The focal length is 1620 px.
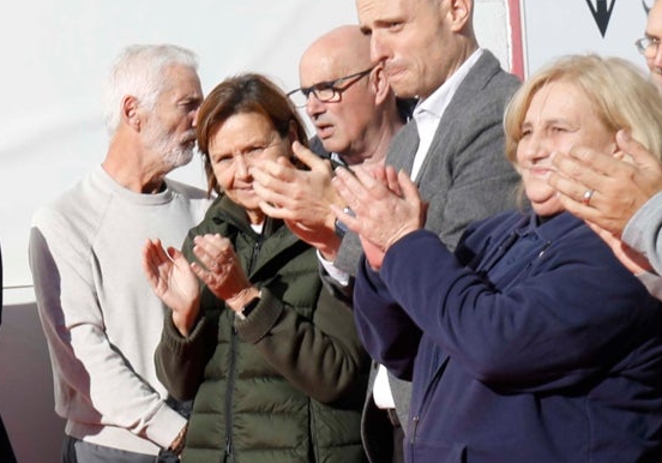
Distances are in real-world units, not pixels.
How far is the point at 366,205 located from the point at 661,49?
1368 millimetres

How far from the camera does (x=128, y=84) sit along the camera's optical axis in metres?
3.92

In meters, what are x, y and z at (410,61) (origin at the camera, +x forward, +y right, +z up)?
(3.22, 0.16, 0.33)

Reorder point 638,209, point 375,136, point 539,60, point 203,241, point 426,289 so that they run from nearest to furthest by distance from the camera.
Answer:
point 638,209 < point 426,289 < point 203,241 < point 375,136 < point 539,60

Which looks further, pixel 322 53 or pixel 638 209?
pixel 322 53

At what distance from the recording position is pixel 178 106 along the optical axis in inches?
153

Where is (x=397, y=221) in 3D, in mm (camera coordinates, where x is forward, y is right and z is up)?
(2508, 102, 15)

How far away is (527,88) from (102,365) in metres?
1.47

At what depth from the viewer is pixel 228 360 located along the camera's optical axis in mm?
3190

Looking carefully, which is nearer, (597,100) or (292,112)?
(597,100)

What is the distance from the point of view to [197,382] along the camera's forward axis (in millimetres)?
3277

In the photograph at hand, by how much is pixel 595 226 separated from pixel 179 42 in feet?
7.78

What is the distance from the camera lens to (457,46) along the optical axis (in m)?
3.24

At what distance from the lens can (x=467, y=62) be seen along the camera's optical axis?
3.21m

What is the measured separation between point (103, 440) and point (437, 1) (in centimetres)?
131

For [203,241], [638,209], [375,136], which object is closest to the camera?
[638,209]

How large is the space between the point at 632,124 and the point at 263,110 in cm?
101

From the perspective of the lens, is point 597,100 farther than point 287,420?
No

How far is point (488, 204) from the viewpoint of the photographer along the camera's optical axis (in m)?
2.88

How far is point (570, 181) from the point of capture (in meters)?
2.08

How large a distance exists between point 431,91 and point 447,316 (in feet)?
3.07

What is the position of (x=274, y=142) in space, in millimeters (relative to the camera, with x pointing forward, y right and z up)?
(3261, -115, 179)

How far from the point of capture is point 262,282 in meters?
3.24
